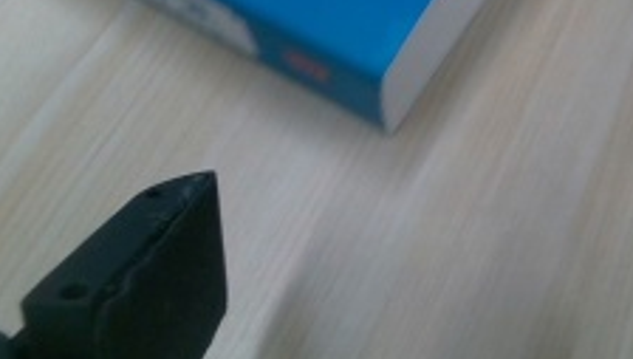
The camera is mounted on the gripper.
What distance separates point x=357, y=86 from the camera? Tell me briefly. Estimated at 12.5 cm.
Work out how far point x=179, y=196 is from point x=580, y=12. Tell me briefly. Roughly 11.3 cm.
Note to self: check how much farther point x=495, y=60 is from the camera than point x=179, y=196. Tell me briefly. Around 5.7 cm, I think.
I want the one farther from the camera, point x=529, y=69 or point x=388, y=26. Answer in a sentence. Point x=529, y=69 is the farther one.
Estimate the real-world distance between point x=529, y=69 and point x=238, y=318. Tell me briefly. Approximately 8.7 cm.
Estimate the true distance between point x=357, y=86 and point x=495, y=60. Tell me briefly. Close to 4.0 cm.
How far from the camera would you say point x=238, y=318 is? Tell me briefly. Looks like 12.8 cm.
